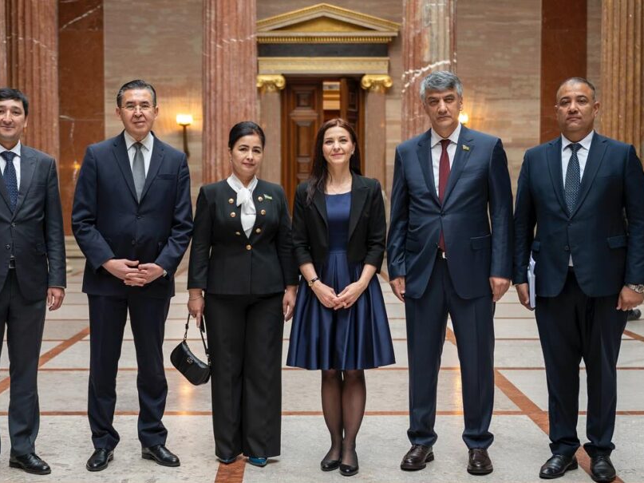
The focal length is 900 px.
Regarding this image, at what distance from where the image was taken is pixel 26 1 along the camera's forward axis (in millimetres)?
13495

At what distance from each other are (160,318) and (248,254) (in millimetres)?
567

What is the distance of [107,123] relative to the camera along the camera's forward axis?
20692 mm

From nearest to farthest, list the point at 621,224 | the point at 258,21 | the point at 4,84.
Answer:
the point at 621,224 → the point at 4,84 → the point at 258,21

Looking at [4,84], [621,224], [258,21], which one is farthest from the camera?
[258,21]

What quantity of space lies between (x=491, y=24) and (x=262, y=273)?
17729 millimetres

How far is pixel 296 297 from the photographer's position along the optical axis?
184 inches

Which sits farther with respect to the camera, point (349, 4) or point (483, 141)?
point (349, 4)

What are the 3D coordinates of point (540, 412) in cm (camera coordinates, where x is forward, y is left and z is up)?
(567, -137, -107)

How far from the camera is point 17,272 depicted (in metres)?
4.41

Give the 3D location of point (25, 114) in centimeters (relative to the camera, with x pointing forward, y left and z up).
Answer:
(451, 149, 64)

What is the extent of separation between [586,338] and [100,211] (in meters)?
2.51

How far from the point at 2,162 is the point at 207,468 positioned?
1.83 metres

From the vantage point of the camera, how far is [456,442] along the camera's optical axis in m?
4.98

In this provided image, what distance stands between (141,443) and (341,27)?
1681 centimetres

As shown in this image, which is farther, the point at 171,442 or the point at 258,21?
the point at 258,21

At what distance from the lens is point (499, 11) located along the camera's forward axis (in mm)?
20973

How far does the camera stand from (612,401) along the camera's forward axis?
4.38m

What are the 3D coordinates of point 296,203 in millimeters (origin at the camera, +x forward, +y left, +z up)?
(4596, 130, 191)

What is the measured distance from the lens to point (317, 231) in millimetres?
4520

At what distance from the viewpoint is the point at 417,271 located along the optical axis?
4.53m

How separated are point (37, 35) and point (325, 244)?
10.6m

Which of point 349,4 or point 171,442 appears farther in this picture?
point 349,4
